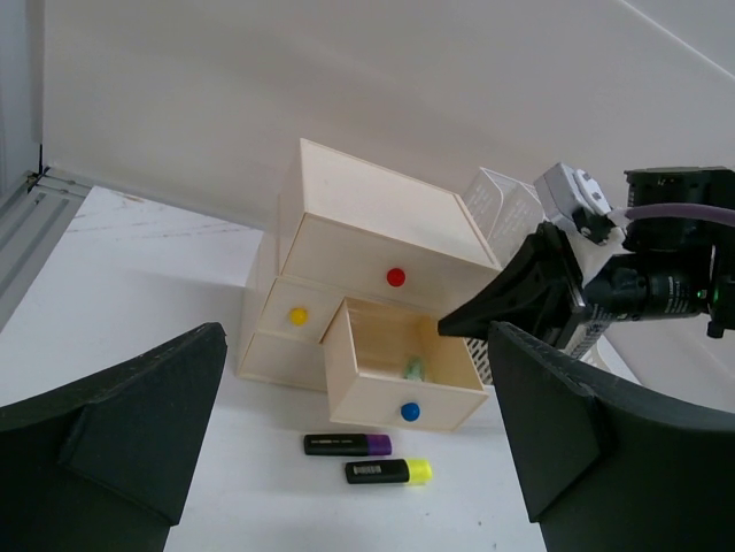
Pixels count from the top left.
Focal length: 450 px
What's the distance to the spot at pixel (154, 368) from the camera position? [cm] Return JSON. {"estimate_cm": 10.4}
Now determine: the spot at pixel (20, 360) or the spot at pixel (559, 369), which is farther from the camera? Return JSON. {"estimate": "spot at pixel (20, 360)"}
How far does the spot at pixel (706, 413) sit from the spot at pixel (246, 351)? [cm] Return JSON. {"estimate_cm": 48.0}
From this vantage point, how far off is the spot at pixel (246, 351)? [cm] Return JSON. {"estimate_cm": 50.7}
distance from camera to the spot at pixel (706, 413)? [cm] Return JSON. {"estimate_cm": 7.2}
